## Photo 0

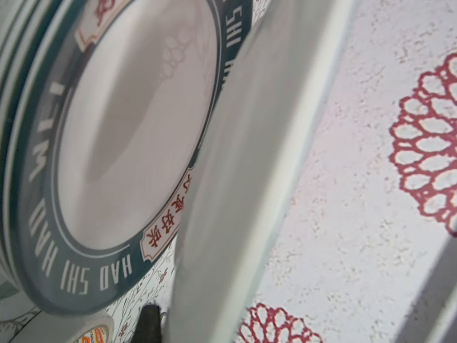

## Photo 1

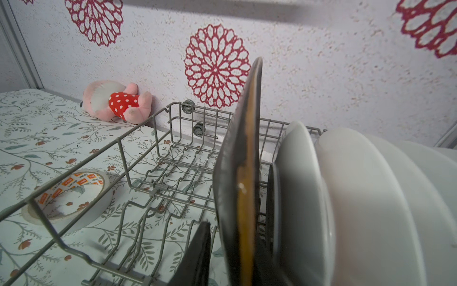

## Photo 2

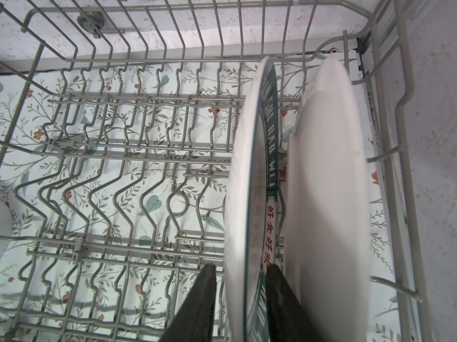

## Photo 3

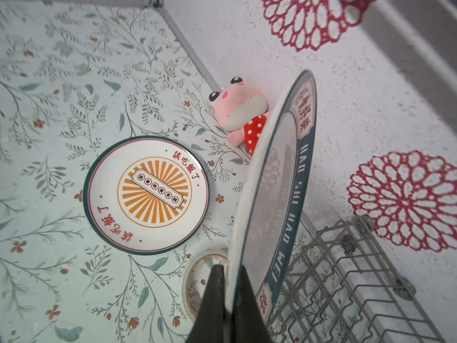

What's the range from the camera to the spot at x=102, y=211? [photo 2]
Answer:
approximately 0.252 m
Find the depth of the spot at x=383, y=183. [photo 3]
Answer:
approximately 0.332 m
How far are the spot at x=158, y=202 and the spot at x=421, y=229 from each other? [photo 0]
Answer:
approximately 0.335 m
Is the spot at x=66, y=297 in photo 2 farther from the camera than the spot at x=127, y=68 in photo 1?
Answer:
no
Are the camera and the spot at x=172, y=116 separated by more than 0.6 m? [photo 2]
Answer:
no
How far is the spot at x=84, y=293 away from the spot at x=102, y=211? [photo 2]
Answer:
approximately 0.085 m
